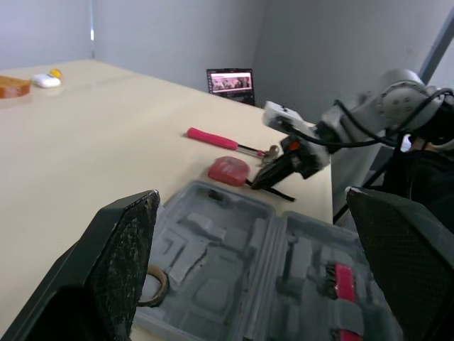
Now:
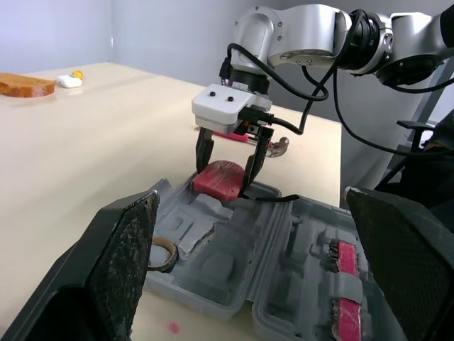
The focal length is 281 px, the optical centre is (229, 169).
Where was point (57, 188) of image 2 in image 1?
[33, 206]
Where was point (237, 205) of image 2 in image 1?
[229, 224]
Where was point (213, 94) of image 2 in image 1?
moved
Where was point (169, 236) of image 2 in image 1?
[158, 262]
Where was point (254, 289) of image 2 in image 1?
[252, 323]
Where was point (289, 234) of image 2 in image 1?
[285, 255]
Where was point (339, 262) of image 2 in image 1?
[337, 287]
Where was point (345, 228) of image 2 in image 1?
[341, 246]
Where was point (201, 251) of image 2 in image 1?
[193, 278]
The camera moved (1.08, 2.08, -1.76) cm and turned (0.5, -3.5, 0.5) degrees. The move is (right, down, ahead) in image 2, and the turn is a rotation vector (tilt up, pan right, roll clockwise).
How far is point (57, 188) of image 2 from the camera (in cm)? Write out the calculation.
Same point in image 1: (33, 206)
Lens distortion: small
With the camera's turn undone = (33, 206) rotated by (-0.5, 3.5, -0.5) degrees = (58, 209)
Parallax in y = 209 - 188 = 21 px
Pixels from centre = 209 - 169 = 40 px
Depth = (focal length × move down - pixels from centre × move ahead) / parallax = (281 × 2.08 - 40 × (-1.76)) / 21 = (584.48 - (-70.4)) / 21 = 654.88 / 21 = 31.2 cm
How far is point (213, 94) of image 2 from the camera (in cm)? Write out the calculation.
Same point in image 1: it moved, so can't triangulate
Depth by eye ≈ 27.6 cm
